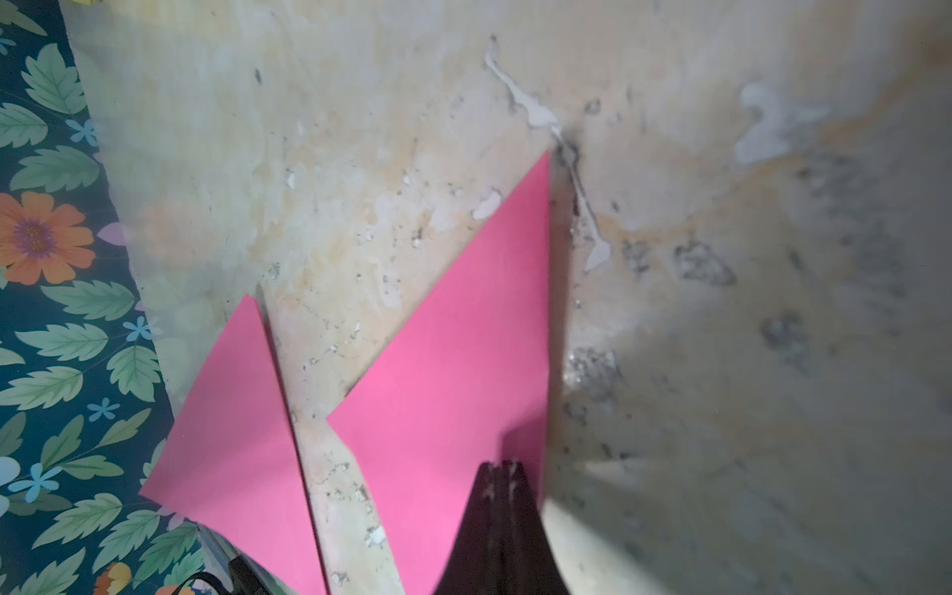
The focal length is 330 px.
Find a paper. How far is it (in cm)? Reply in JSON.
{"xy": [444, 407], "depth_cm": 10.7}
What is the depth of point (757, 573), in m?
0.070
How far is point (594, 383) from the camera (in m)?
0.084
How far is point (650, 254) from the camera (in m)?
0.071
